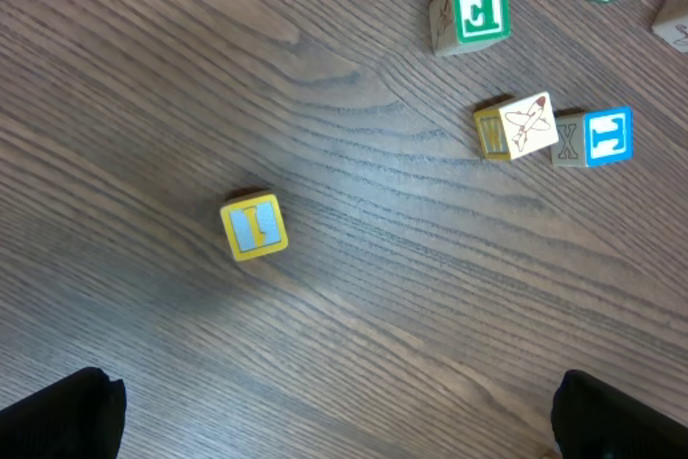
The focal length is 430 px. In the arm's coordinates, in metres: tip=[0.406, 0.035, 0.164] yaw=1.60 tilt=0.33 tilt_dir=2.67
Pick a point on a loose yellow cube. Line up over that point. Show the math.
Loose yellow cube: at (254, 226)
Spot straight below the gripper: (276, 250)
Error right in the picture: about -0.013 m
Error up in the picture: about 0.018 m
Picture right, in the arm's axes = (cos(yaw), sin(yaw)) = (cos(1.60), sin(1.60)) = (-0.029, 1.000)
Picture up, in the arm's axes = (-sin(yaw), cos(yaw)) = (-1.000, -0.029)
Move = error right * picture right + error up * picture up = -0.013 * (-0.029, 1.000) + 0.018 * (-1.000, -0.029) = (-0.018, -0.014) m
New position = tip + move = (0.406, 0.035) + (-0.018, -0.014) = (0.388, 0.021) m
Distance to move = sqrt((-0.018)^2 + (-0.014)^2) = 0.023 m
Lined up before the move (within 0.02 m)? 0.023 >= 0.02, so no
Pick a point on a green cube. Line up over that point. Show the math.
Green cube: at (468, 20)
Spot straight below the gripper: (276, 250)
Error right in the picture: about 0.097 m
Error up in the picture: about 0.125 m
Picture right, in the arm's axes = (cos(yaw), sin(yaw)) = (cos(1.60), sin(1.60)) = (-0.029, 1.000)
Picture up, in the arm's axes = (-sin(yaw), cos(yaw)) = (-1.000, -0.029)
Move = error right * picture right + error up * picture up = 0.097 * (-0.029, 1.000) + 0.125 * (-1.000, -0.029) = (-0.128, 0.093) m
New position = tip + move = (0.406, 0.035) + (-0.128, 0.093) = (0.278, 0.128) m
Distance to move = sqrt((-0.128)^2 + 0.093^2) = 0.158 m
Lined up before the move (within 0.02 m)? 0.158 >= 0.02, so no
